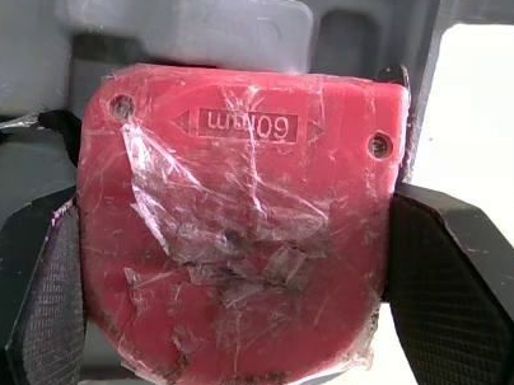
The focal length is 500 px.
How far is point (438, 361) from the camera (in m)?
0.073
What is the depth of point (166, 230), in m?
0.086
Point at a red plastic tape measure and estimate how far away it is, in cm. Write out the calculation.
Pixel: (234, 189)
Edge pixels: (81, 223), (386, 240)
Size in the image = sqrt((386 - 81)^2 + (240 - 223)^2) = 305 px
True size ≈ 5.4 cm
Distance from the camera = focal length * true size / size in the image = 500 * 5.4 / 305 = 8.9 cm
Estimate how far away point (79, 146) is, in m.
0.096
